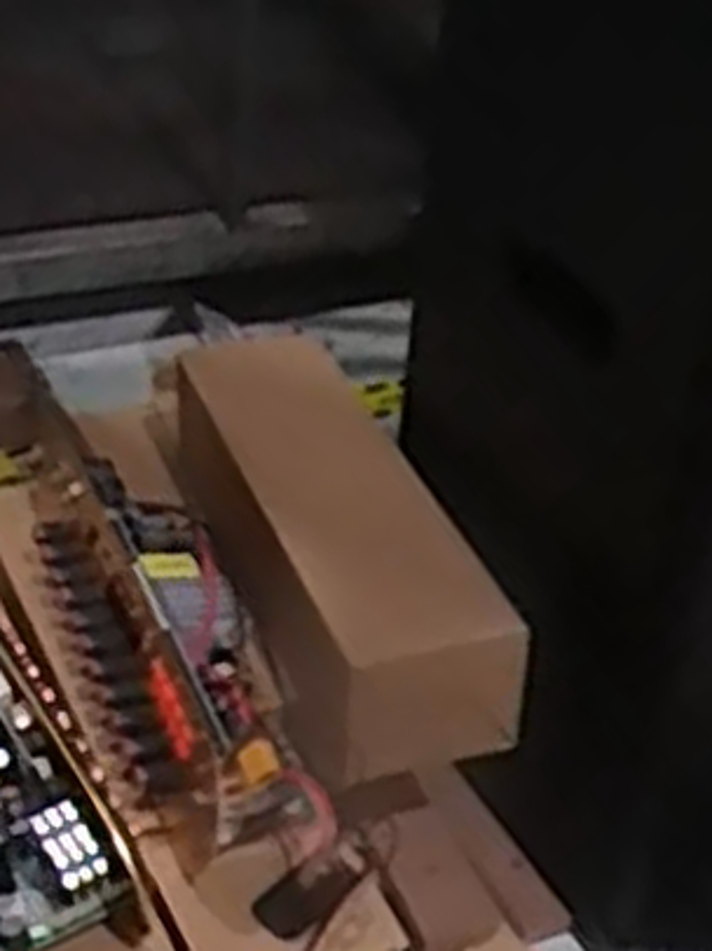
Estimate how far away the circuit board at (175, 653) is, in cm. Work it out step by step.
Endpoints: (51, 398), (272, 832)
Physical span ≈ 24.2 cm
Span in pixels = √((272 − 51)² + (832 − 398)²) = 487 px
Focal length ≈ 1740 px
Distance from the camera = focal length × physical span / span in pixels = 1740 × 24.2 / 487 = 86.5 cm
